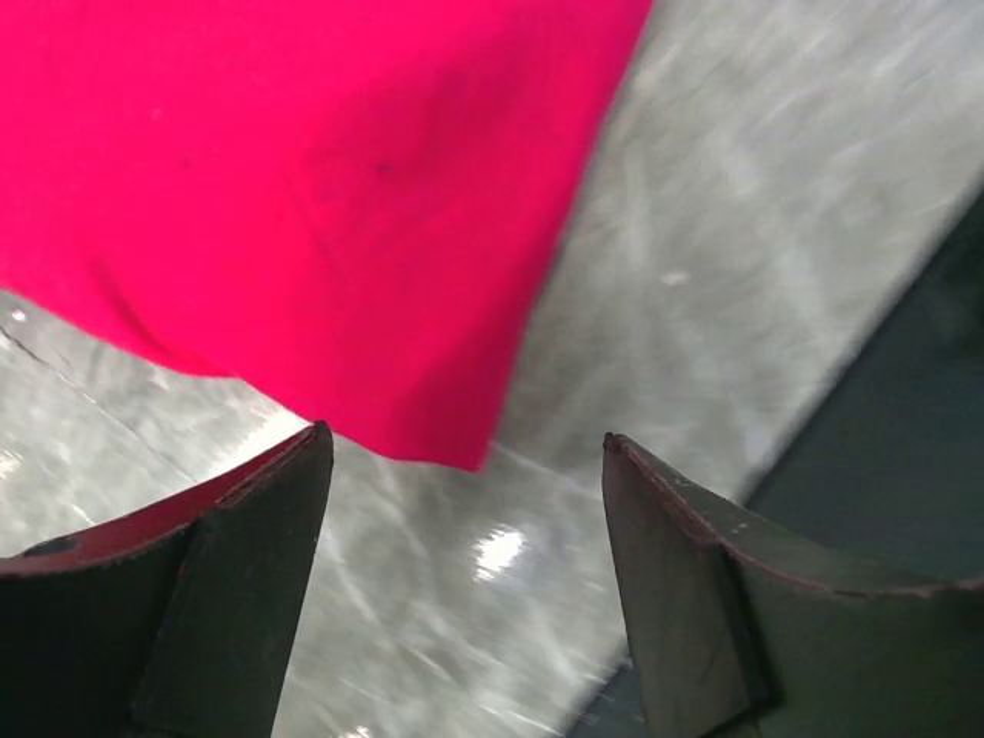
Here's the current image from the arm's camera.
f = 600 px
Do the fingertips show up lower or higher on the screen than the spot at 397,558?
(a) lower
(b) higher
b
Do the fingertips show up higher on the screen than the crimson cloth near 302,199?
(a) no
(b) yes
a
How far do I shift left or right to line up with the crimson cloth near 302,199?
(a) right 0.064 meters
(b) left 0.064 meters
b
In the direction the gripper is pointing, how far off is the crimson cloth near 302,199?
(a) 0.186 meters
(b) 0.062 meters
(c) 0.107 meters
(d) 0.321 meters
c
